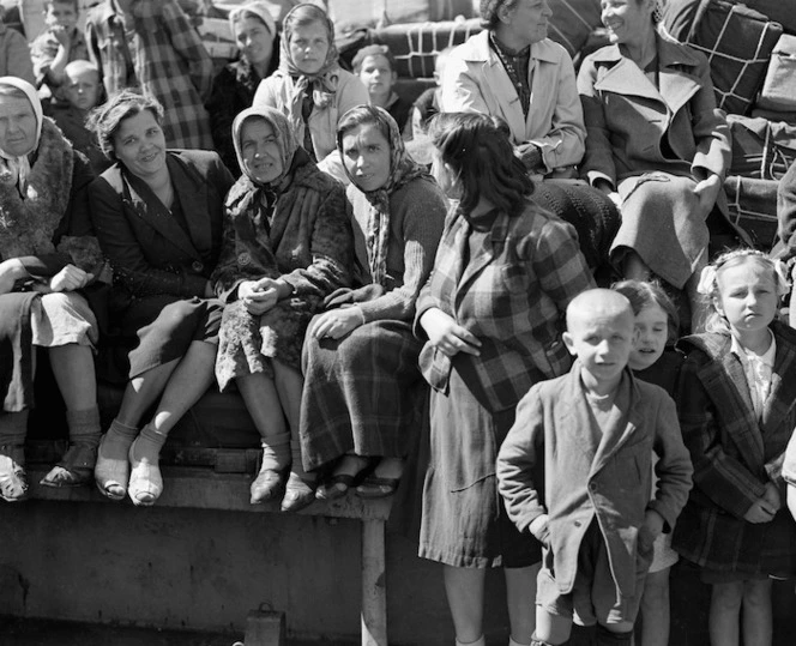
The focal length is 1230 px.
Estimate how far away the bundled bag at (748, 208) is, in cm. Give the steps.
Endpoints: (752, 177), (752, 246)
Physical size ≈ 28.8 cm
Size in pixels = 246 - 177 = 69 px
Depth = focal length · physical size / size in pixels = 1230 · 28.8 / 69 = 513.4 cm
